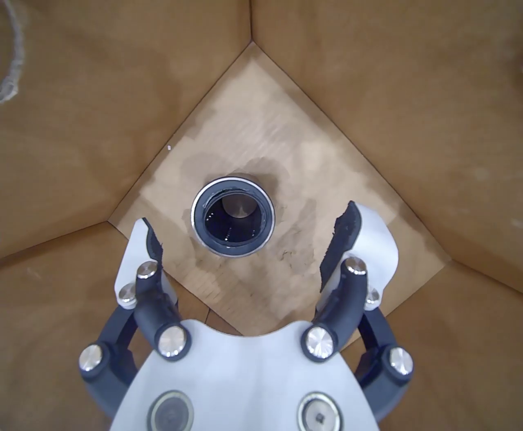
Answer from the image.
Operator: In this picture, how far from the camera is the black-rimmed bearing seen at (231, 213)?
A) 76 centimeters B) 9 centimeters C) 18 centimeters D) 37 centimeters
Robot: C) 18 centimeters
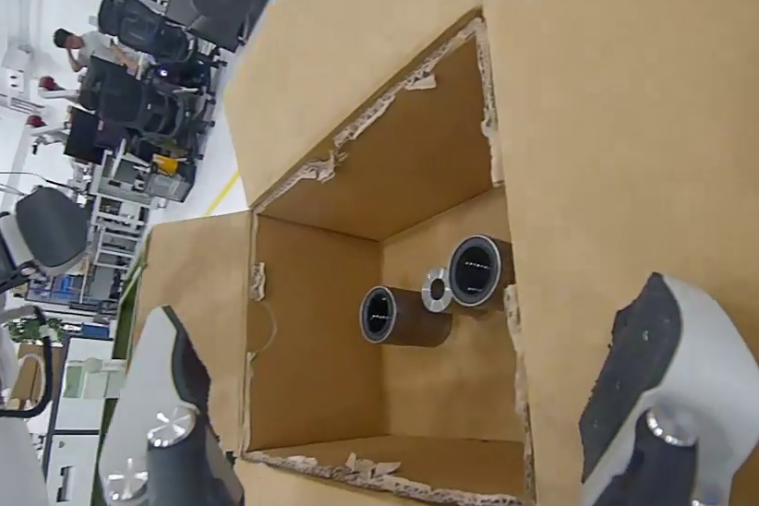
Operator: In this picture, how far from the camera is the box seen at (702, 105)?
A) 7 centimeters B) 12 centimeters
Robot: B) 12 centimeters
